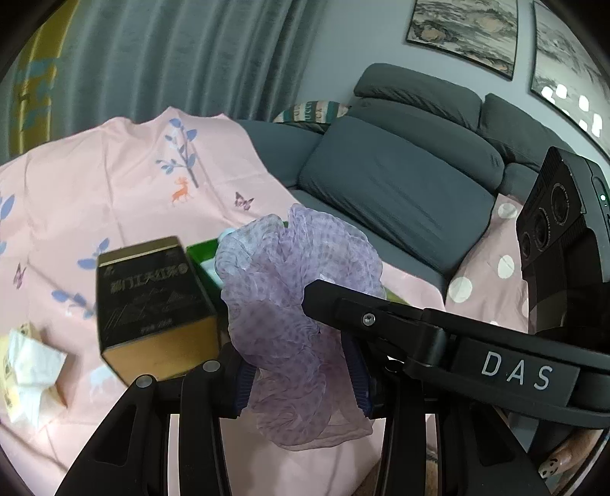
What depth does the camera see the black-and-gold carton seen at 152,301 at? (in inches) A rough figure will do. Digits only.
7
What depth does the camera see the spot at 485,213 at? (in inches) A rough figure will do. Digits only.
22
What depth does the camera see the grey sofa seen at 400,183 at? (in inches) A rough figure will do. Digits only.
27
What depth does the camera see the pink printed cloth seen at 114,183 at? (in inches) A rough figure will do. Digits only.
16
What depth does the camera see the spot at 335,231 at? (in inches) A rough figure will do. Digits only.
5
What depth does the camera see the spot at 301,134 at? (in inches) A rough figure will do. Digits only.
35
